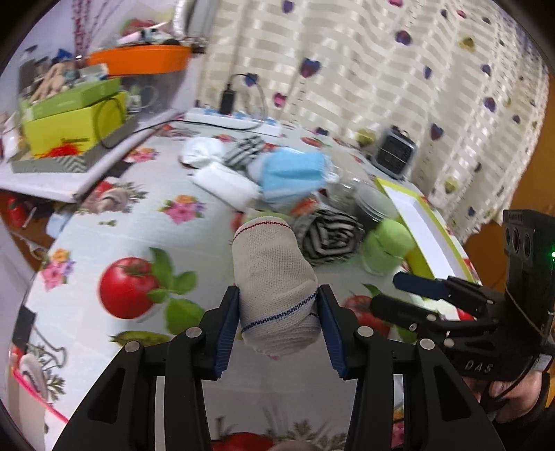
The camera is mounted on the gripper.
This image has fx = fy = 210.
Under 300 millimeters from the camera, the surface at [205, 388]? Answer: Yes
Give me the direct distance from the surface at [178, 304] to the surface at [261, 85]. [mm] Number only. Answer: 612
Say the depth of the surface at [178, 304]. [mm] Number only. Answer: 167
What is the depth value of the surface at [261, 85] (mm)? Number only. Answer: 516
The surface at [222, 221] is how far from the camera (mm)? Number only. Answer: 250
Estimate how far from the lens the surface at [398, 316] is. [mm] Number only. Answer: 125
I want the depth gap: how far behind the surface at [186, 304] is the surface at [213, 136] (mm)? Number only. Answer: 248
